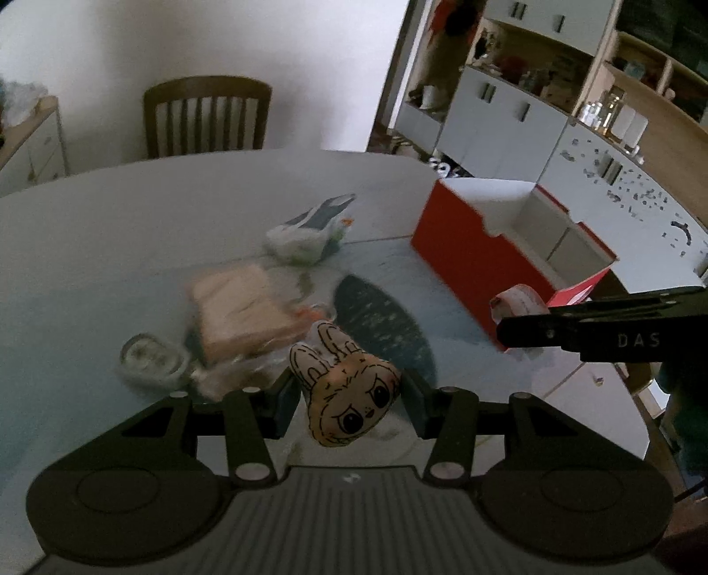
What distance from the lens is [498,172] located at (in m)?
2.09

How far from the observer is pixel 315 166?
0.57 m

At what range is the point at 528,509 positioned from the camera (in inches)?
1.69

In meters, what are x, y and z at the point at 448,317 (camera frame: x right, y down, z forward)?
(0.116, 0.028, 0.382)

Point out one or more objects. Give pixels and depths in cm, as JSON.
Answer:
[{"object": "open red box", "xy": [509, 248], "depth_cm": 32.7}, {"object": "tissue pack", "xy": [310, 230], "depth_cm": 34.6}, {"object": "round table", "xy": [133, 230], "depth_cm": 36.0}, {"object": "pink tube", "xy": [518, 301], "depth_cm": 18.8}, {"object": "tan packet", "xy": [244, 310], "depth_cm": 27.0}]

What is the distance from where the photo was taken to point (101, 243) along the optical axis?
0.33m

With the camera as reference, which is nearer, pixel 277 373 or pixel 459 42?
pixel 277 373

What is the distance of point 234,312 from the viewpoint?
268 mm

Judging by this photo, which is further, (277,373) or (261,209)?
(261,209)

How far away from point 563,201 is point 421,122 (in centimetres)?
152.0

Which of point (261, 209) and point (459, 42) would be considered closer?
point (261, 209)

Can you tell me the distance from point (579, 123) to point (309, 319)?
2087 mm

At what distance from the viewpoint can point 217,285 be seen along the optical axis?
0.966 feet

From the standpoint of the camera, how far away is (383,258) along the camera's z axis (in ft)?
1.41

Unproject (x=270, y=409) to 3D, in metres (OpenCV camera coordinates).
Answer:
(-0.027, 0.038, 0.103)

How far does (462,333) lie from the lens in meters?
0.37

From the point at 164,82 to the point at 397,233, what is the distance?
964mm

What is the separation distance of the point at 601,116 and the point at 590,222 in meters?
0.74
